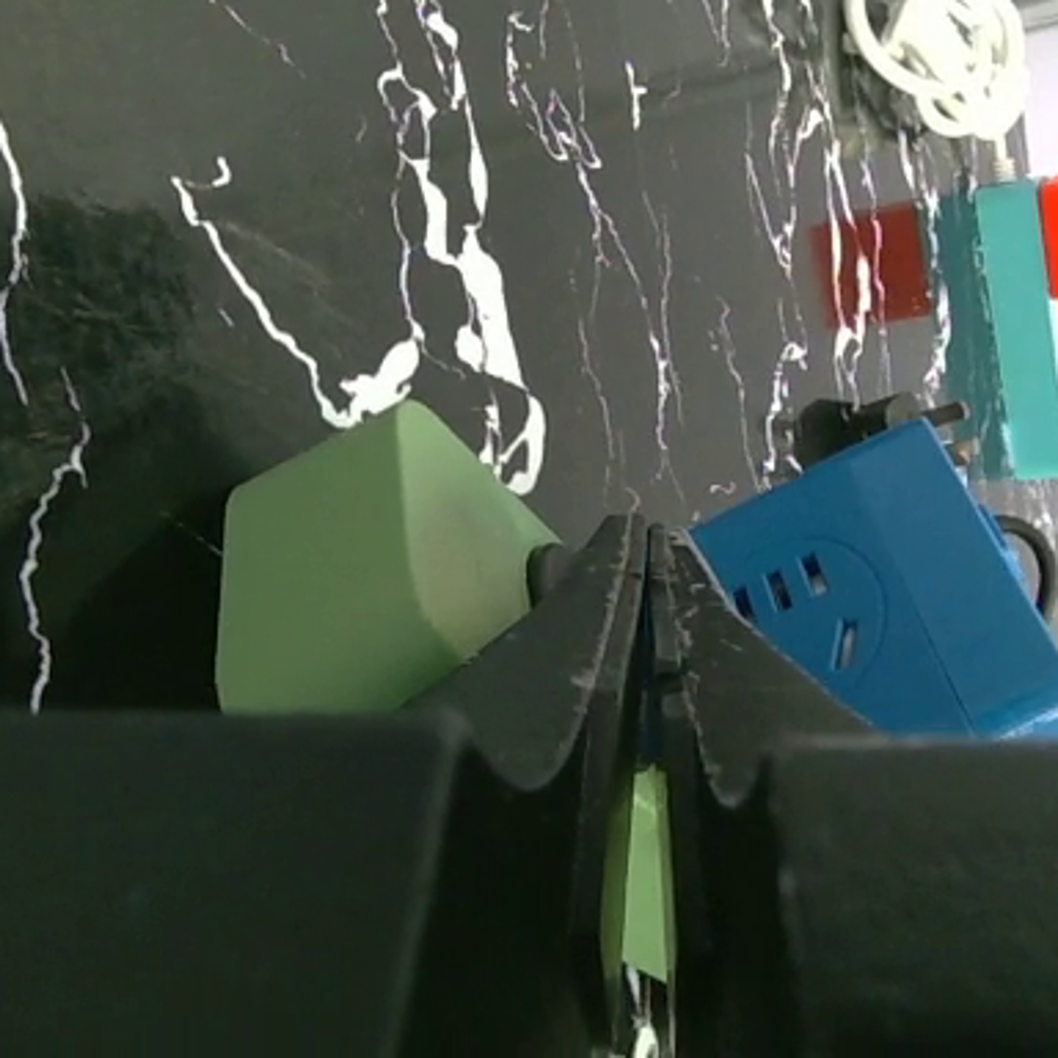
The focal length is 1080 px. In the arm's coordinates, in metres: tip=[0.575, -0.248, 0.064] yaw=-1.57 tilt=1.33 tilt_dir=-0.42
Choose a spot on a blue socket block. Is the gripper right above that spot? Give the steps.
Blue socket block: pixel (872, 568)
Where the gripper would land: (370, 556)
Error right in the image ≈ 0.027 m
Error up in the image ≈ -0.002 m
Image right, in the arm's axes = (cos(yaw), sin(yaw)) = (cos(-1.57), sin(-1.57)) = (0.001, -1.000)
Image up, in the arm's axes = (-sin(yaw), cos(yaw)) = (1.000, 0.001)
Move = error right × image right + error up × image up = 0.027 × (0.001, -1.000) + (-0.002) × (1.000, 0.001) = (-0.002, -0.027) m
Goal = tip + move = (0.575, -0.248) + (-0.002, -0.027) = (0.573, -0.275) m
Length of the move = √((-0.002)² + (-0.027)²) = 0.027 m
Lined up (within 0.02 m)? 0.027 ≥ 0.02, so no
